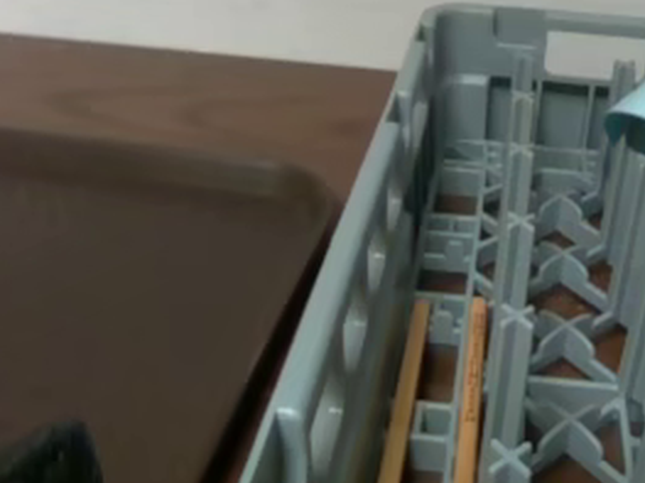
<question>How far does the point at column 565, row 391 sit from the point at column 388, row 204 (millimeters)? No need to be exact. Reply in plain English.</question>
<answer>As the crow flies, the point at column 388, row 204 to the point at column 565, row 391 is 102 mm.</answer>
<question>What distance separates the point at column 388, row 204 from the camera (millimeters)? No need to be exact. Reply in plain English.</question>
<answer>The point at column 388, row 204 lies at roughly 308 mm from the camera.</answer>
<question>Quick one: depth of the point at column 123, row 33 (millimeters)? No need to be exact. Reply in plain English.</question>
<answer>The distance from the camera to the point at column 123, row 33 is 652 mm.</answer>
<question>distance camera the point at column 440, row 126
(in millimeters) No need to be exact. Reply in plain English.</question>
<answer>The estimated depth of the point at column 440, row 126 from the camera is 470 mm.</answer>
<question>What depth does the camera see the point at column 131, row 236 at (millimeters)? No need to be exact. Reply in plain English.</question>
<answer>In this image, the depth of the point at column 131, row 236 is roughly 438 mm.</answer>
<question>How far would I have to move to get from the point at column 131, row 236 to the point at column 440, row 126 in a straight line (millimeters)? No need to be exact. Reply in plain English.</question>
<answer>The Euclidean distance from the point at column 131, row 236 to the point at column 440, row 126 measures 182 mm.</answer>
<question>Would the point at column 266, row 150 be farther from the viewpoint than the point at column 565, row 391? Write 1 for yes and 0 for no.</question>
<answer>1</answer>
